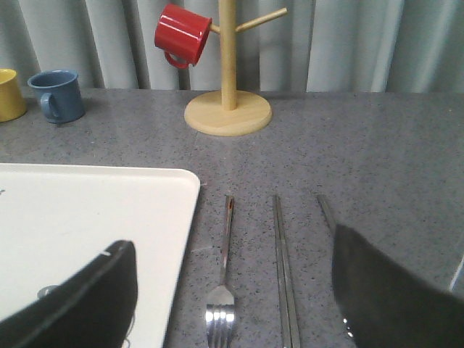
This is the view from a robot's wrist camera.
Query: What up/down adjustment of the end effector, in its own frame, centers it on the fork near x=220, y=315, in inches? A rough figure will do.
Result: down by 6
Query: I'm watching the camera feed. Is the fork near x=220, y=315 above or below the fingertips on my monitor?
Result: below
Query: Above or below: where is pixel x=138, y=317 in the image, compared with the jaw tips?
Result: below
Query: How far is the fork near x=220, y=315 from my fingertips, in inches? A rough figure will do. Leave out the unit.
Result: 8
